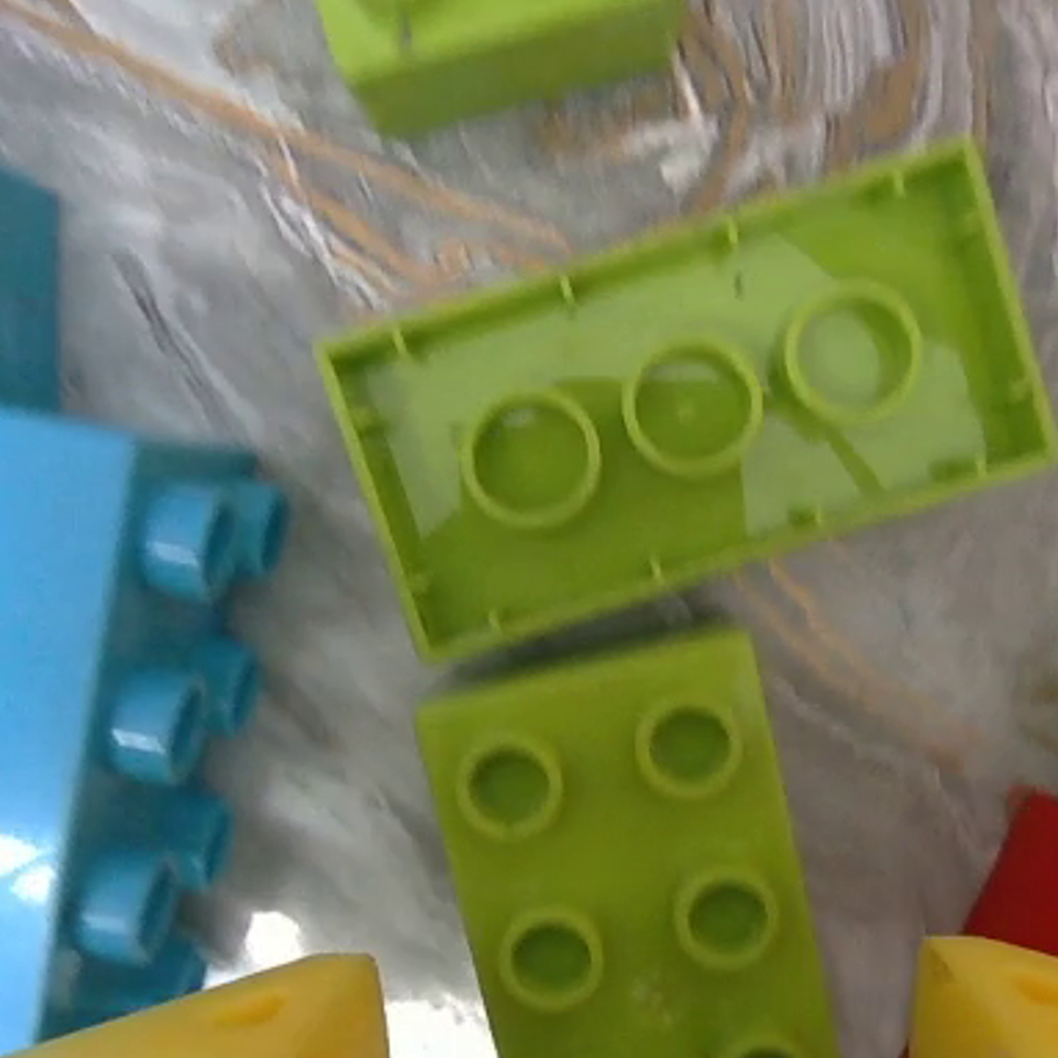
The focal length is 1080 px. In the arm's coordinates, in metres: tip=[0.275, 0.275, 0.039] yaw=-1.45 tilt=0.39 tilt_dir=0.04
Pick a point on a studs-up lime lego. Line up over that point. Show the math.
Studs-up lime lego: at (633, 890)
Where the gripper would land: (646, 975)
Gap right in the picture: about -0.001 m
Gap up in the picture: about 0.007 m
Picture right, in the arm's axes = (cos(yaw), sin(yaw)) = (cos(-1.45), sin(-1.45)) = (0.121, -0.993)
Picture up, in the arm's axes = (-sin(yaw), cos(yaw)) = (0.993, 0.121)
Move = gap right * picture right + gap up * picture up = -0.001 * (0.121, -0.993) + 0.007 * (0.993, 0.121) = (0.007, 0.002) m
Target = tip + move = (0.275, 0.275) + (0.007, 0.002) = (0.282, 0.277) m
Length of the move = sqrt(0.007^2 + 0.002^2) = 0.007 m
Lined up before moving (within 0.02 m)? 0.007 < 0.02, so yes
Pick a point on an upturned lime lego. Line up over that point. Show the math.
Upturned lime lego: at (689, 432)
Where the gripper would land: (646, 975)
Gap right in the picture: about 0.005 m
Gap up in the picture: about 0.050 m
Picture right, in the arm's axes = (cos(yaw), sin(yaw)) = (cos(-1.45), sin(-1.45)) = (0.121, -0.993)
Picture up, in the arm's axes = (-sin(yaw), cos(yaw)) = (0.993, 0.121)
Move = gap right * picture right + gap up * picture up = 0.005 * (0.121, -0.993) + 0.050 * (0.993, 0.121) = (0.050, 0.001) m
Target = tip + move = (0.275, 0.275) + (0.050, 0.001) = (0.325, 0.276) m
Length of the move = sqrt(0.050^2 + 0.001^2) = 0.050 m
Lined up before moving (within 0.02 m)? 0.050 >= 0.02, so no
